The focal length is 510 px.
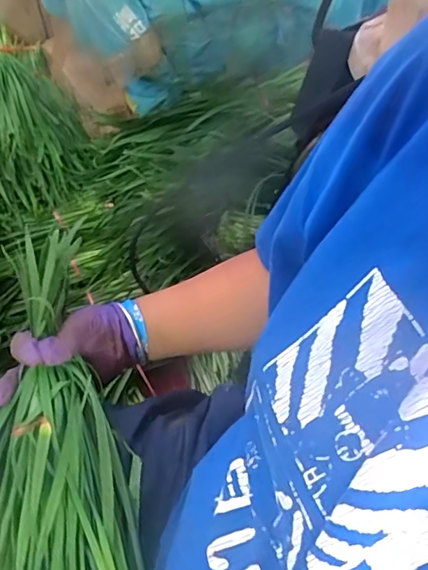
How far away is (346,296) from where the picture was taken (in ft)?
0.772

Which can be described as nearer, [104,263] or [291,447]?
[291,447]

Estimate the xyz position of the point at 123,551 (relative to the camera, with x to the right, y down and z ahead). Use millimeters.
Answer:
(-63, 184, 339)

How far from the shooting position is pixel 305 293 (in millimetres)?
254

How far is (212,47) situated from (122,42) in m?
0.165

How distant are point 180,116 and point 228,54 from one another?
0.126 metres

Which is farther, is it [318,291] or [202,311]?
[202,311]

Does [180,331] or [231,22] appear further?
[231,22]

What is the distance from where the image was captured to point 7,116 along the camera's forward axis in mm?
873

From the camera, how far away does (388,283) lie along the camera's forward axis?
0.220 metres

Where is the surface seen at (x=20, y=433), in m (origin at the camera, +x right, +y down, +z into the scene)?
(-0.141, 0.109, 0.359)

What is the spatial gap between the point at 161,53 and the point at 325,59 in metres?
0.395

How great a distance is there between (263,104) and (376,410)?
79.5cm

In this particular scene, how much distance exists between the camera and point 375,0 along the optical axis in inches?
34.55

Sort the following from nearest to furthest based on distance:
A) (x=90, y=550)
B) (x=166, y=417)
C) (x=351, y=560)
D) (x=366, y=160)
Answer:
(x=351, y=560), (x=366, y=160), (x=90, y=550), (x=166, y=417)

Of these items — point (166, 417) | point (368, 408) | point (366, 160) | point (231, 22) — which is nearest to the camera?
point (368, 408)

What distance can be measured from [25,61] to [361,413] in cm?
106.7

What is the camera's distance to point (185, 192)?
79.1 centimetres

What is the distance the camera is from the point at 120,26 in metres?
0.767

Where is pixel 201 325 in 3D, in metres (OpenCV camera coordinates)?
(-0.013, 0.039, 0.479)

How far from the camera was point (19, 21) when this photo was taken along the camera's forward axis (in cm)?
112.3

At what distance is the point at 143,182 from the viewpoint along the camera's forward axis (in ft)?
2.605

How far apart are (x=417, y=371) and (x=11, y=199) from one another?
2.653ft
